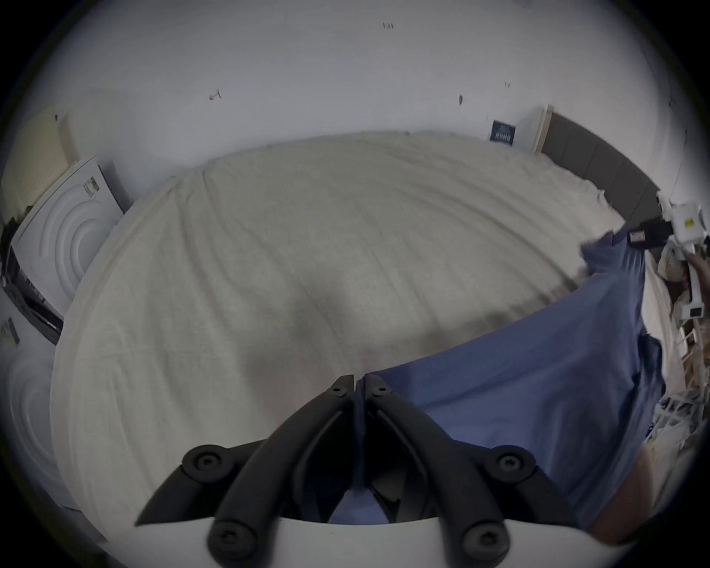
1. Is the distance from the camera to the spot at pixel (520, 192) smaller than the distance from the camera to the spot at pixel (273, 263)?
no
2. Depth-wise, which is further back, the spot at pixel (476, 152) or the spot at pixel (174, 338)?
spot at pixel (476, 152)
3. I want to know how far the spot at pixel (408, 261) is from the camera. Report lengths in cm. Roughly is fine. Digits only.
24
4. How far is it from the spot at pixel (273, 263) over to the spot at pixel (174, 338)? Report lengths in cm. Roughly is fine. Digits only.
15
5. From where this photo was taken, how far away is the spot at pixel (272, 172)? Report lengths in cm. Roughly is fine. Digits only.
42
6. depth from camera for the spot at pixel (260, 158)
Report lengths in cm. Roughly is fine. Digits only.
51
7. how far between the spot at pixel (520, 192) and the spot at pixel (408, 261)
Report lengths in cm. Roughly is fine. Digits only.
41
